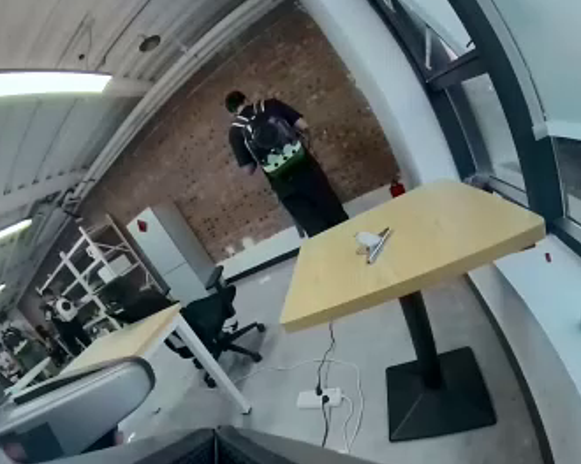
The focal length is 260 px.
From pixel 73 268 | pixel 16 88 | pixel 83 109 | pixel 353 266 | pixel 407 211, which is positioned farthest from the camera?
pixel 73 268

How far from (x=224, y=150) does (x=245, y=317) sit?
80.07 inches

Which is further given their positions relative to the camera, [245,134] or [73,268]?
[73,268]

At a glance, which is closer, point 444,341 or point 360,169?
point 444,341

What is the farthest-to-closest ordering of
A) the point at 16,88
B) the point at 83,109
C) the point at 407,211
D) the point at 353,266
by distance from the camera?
the point at 83,109 > the point at 16,88 > the point at 407,211 > the point at 353,266

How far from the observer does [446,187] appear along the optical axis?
92.2 cm

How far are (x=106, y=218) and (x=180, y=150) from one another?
177.8 cm

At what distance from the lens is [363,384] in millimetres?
1233

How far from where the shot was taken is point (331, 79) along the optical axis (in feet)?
9.318

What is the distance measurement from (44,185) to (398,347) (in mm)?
4506

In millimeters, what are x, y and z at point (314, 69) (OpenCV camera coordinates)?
(314, -1740, 2825)

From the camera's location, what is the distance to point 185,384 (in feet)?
5.912

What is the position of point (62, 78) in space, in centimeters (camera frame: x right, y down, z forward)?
(-160.5, -130.8, 149.9)

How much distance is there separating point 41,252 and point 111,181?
2370 millimetres

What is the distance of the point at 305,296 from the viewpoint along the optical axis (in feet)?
2.326

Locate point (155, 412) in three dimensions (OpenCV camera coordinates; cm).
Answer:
(-100.2, 139.8, 157.0)

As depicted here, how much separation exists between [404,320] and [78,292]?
4.990 metres

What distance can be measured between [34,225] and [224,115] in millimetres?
3709

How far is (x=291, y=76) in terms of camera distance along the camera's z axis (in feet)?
9.448

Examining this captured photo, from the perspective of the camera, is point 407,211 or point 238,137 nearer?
point 407,211

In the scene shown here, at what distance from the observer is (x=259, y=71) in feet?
9.514

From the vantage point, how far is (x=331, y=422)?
1.070m

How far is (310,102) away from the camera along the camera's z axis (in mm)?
2946
